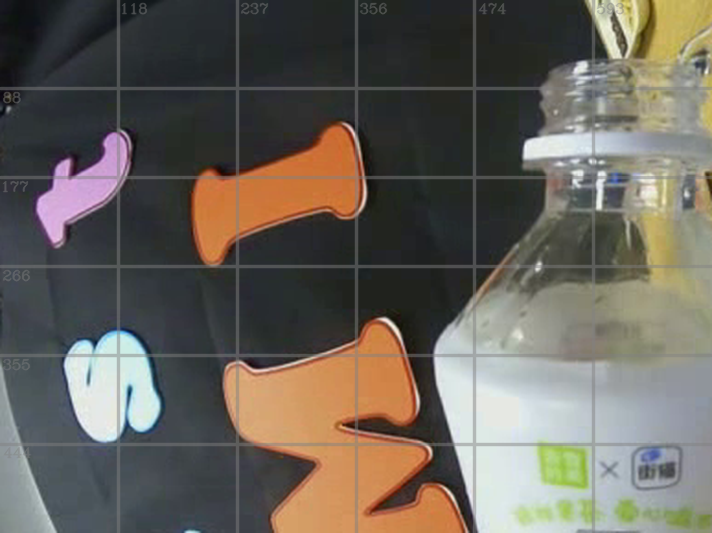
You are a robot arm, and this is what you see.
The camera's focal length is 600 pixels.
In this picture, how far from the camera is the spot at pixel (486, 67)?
That's 81.7 cm.
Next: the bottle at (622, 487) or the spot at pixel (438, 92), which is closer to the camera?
The bottle at (622, 487) sits closer.
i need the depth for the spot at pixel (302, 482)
Maybe 81.3 cm.
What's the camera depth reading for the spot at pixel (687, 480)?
It's 6.4 cm away.
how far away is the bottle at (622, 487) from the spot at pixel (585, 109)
The distance is about 6.3 cm.
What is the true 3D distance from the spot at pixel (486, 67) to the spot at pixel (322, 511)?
It's about 74.9 cm.
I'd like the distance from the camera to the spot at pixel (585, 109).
8.3 cm from the camera.
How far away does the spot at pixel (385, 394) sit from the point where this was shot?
Roughly 78.0 cm from the viewpoint.
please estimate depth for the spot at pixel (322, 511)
79.4 cm, roughly.
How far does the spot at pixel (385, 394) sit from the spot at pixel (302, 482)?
Around 20.0 cm, point to point.
